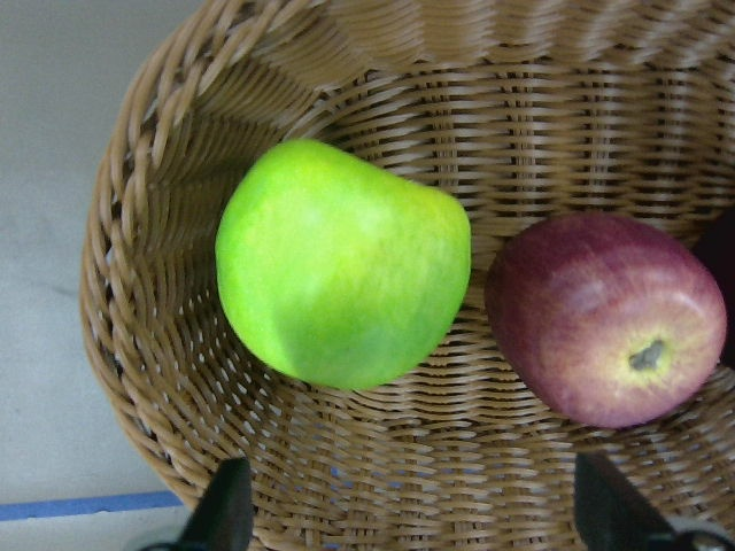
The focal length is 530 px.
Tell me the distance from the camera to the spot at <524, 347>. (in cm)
The depth at the spot at <524, 347> is 18.1 cm.
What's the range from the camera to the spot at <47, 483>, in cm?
Looking through the camera, the spot at <47, 483> is about 26.2 cm away.
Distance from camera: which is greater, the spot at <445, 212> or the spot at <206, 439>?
Between the spot at <445, 212> and the spot at <206, 439>, the one lying at greater depth is the spot at <206, 439>.
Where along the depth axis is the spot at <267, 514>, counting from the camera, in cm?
From the look of it, the spot at <267, 514> is 20.5 cm from the camera.
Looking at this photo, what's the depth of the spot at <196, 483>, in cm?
The distance from the camera to the spot at <196, 483> comes out to 18.9 cm.
